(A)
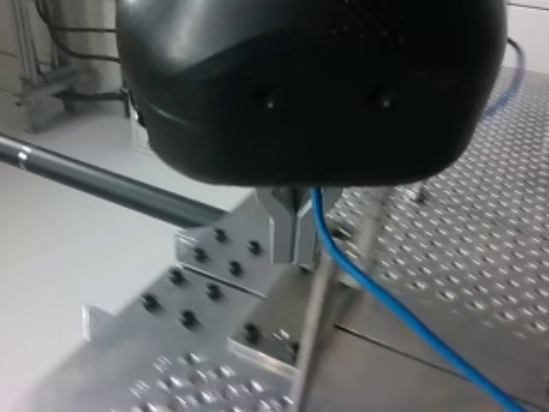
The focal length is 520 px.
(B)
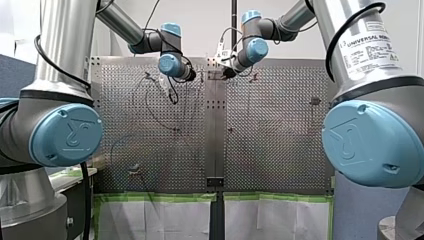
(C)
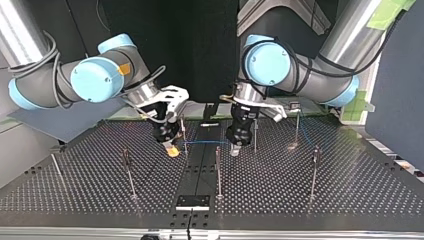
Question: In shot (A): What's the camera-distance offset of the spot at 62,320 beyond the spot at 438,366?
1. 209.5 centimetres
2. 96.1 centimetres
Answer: 2. 96.1 centimetres

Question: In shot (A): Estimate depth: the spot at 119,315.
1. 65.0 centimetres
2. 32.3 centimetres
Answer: 2. 32.3 centimetres

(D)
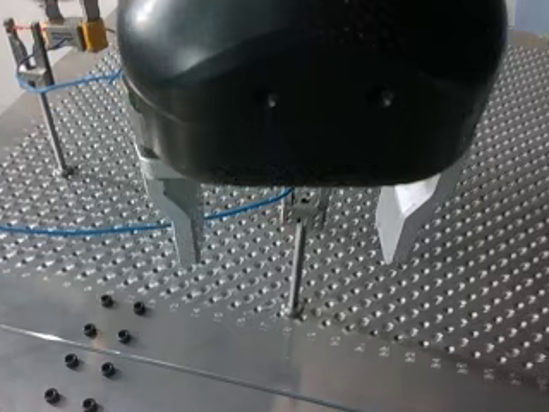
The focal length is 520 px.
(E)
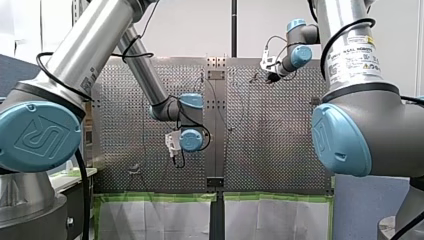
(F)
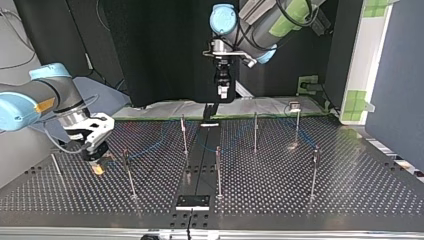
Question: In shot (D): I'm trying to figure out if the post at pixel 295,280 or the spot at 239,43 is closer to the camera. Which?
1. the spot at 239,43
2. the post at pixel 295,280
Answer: 1. the spot at 239,43

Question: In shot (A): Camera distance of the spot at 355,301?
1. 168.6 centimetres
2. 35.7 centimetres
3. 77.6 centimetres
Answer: 2. 35.7 centimetres

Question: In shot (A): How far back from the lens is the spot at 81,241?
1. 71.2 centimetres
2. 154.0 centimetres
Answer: 2. 154.0 centimetres

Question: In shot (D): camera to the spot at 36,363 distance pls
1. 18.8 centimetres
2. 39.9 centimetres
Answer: 2. 39.9 centimetres

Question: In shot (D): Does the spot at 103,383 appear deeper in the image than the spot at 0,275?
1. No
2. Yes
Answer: 1. No

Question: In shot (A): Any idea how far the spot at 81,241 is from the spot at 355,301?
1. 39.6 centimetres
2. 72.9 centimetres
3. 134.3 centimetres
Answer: 3. 134.3 centimetres

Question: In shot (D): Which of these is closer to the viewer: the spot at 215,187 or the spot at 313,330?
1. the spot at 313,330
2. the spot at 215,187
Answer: 1. the spot at 313,330

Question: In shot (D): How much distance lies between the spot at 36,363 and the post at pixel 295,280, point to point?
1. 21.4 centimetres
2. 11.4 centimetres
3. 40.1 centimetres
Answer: 1. 21.4 centimetres

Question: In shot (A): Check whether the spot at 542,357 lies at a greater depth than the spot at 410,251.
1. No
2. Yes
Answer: 1. No

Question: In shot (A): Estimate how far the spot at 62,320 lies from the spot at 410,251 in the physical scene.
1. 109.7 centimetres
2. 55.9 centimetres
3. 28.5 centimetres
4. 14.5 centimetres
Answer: 1. 109.7 centimetres

